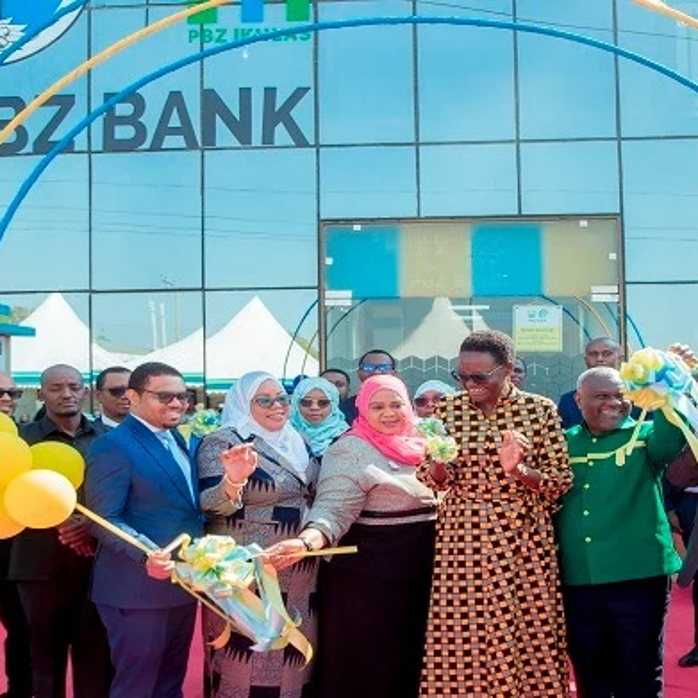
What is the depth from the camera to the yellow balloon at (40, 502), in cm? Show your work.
Edge pixels: (3, 498), (77, 498)
Physical size across the view ≈ 24.7 cm
Size in pixels = 77 - 3 = 74 px
Focal length ≈ 1060 px
Depth = focal length * physical size / size in pixels = 1060 * 24.7 / 74 = 353.8 cm
